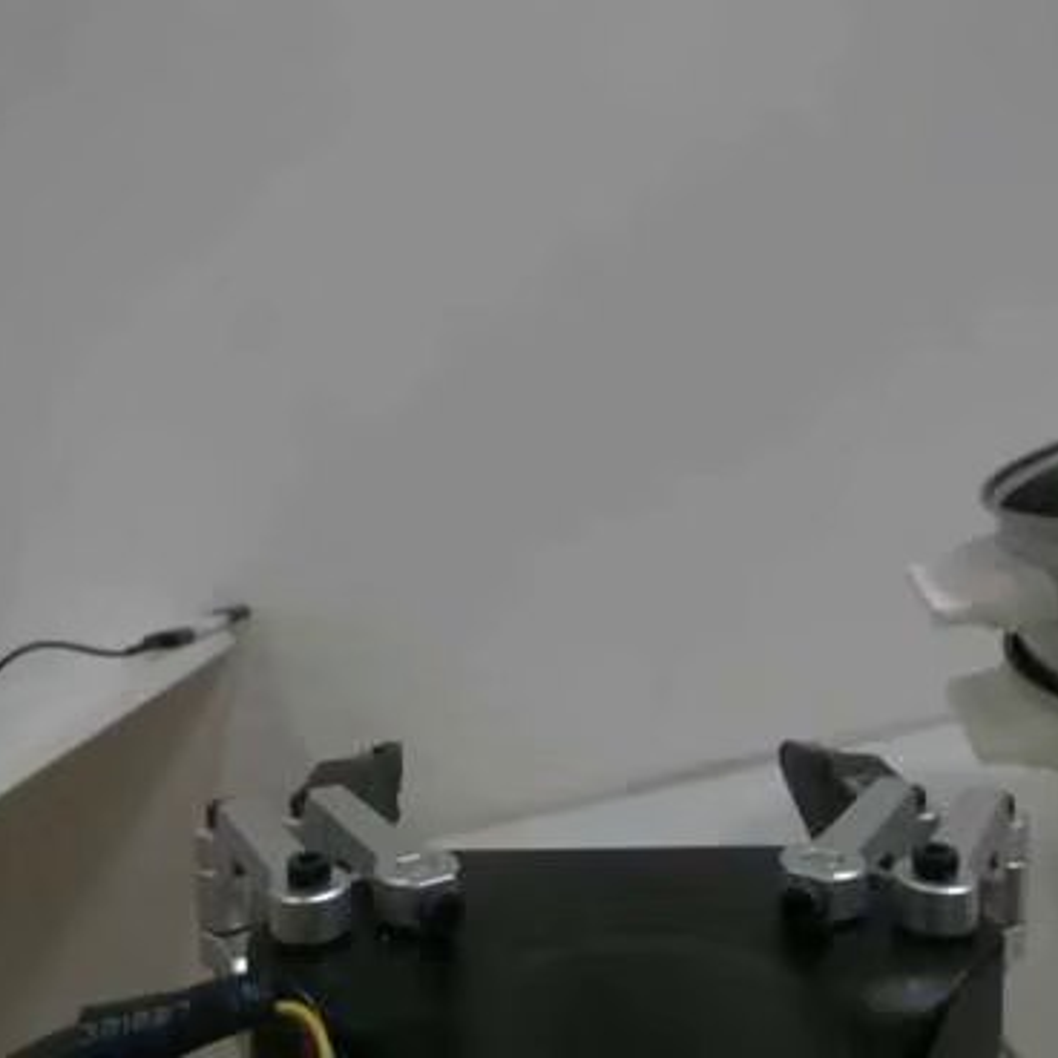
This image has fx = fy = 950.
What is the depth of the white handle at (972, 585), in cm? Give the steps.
Real size ≈ 5.4 cm
Edge pixels: (915, 585), (1053, 585)
Size in the image = 1053 − 915 = 138 px
Distance = focal length × real size / size in the image = 950 × 5.4 / 138 = 37.2 cm
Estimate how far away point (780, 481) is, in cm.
69.7
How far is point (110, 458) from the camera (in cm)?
75.6
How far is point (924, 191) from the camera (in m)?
0.656
